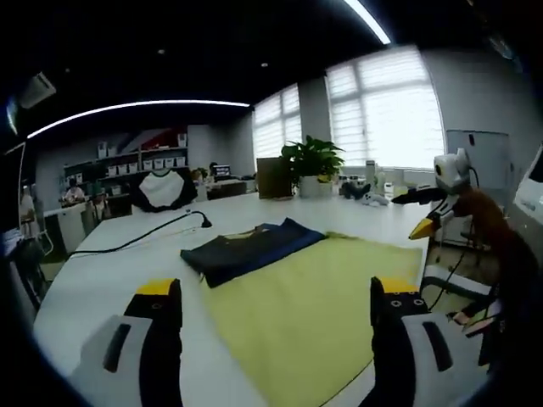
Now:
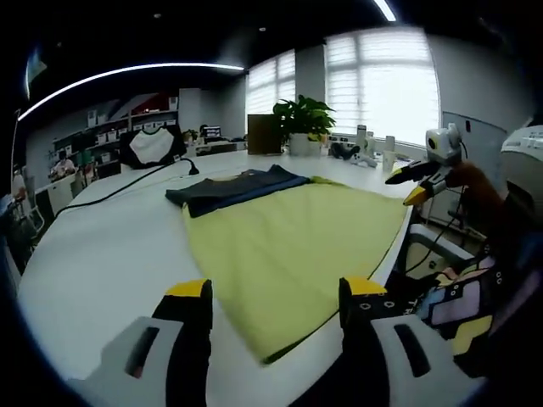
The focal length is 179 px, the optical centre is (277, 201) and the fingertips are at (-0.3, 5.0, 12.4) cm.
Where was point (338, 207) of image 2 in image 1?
[354, 269]
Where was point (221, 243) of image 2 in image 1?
[243, 320]
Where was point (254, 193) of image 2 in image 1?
[270, 257]
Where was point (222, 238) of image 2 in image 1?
[243, 314]
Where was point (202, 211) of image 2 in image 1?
[220, 280]
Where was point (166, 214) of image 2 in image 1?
[182, 276]
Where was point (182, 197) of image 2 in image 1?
[199, 263]
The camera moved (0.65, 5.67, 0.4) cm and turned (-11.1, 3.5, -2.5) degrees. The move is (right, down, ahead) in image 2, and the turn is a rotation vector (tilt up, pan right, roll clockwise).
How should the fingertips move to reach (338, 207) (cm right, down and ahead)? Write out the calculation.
In image 1: (354, 269)
Lens distortion: too large to triangulate
Depth ≈ 29.8 cm
Right of the camera ≈ 10.6 cm
Down from the camera ≈ 1.1 cm
Offset = (right, down, depth) - fingertips = (10.6, 1.1, 29.8) - (-0.3, 5.0, 12.4) = (10.9, -3.9, 17.4) cm
If I closed now, would that point be between the fingertips? no
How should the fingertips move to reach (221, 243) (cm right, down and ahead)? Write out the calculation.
In image 1: (243, 320)
Lens distortion: too large to triangulate
Depth ≈ 19.6 cm
Right of the camera ≈ -6.5 cm
Down from the camera ≈ 4.9 cm
Offset = (right, down, depth) - fingertips = (-6.5, 4.9, 19.6) - (-0.3, 5.0, 12.4) = (-6.2, -0.1, 7.2) cm
If I closed now, would that point be between the fingertips? no
